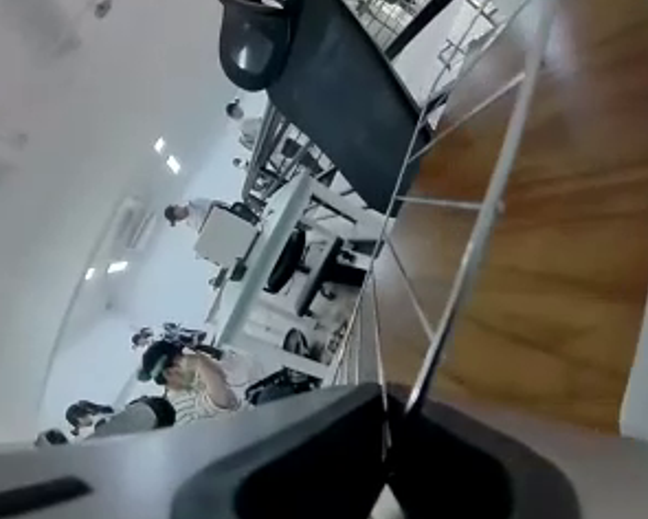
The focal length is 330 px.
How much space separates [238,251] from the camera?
1.63 meters

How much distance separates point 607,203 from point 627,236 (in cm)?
2.4

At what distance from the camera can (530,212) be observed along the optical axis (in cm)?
18.0

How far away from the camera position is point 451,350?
20.2 cm

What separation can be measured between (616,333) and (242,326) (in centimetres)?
128.0

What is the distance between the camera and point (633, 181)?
0.12 meters

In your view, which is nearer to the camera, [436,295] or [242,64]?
[436,295]

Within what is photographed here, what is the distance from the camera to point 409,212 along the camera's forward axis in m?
0.38

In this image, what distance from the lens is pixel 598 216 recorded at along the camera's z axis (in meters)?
0.13

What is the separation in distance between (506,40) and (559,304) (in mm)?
377

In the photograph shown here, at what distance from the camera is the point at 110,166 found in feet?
10.93

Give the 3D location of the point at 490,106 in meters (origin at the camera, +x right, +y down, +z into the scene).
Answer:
(0.173, -0.160, 0.295)

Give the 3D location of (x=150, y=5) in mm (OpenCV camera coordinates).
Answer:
(-2063, -2720, 2952)

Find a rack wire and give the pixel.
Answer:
[488, 174]

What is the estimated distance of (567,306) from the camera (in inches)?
5.26

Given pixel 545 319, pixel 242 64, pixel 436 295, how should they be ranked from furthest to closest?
pixel 242 64
pixel 436 295
pixel 545 319

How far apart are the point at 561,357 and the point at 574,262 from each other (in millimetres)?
48

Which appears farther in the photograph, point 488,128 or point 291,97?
point 291,97
